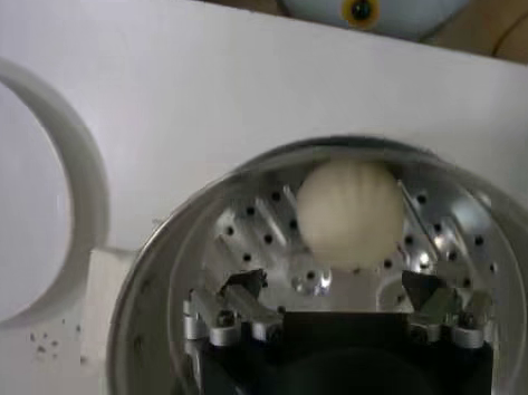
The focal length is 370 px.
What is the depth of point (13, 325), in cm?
47.0
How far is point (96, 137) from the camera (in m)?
0.420
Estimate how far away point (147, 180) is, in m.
0.428
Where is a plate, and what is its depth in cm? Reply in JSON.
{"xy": [13, 195], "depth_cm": 42.8}
